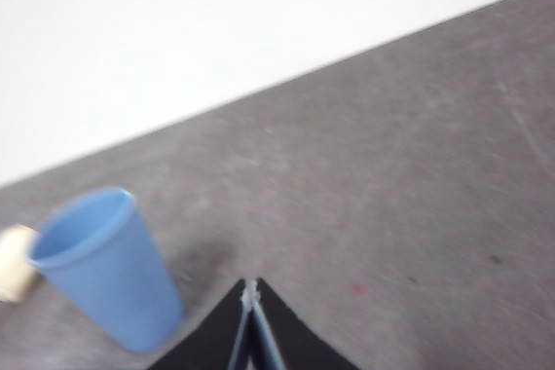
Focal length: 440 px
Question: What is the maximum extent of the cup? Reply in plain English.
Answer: Estimated 5.0 inches.

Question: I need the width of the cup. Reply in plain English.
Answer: Roughly 2.7 inches.

